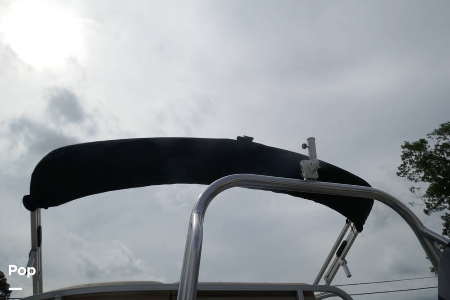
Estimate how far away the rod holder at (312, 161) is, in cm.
125.0
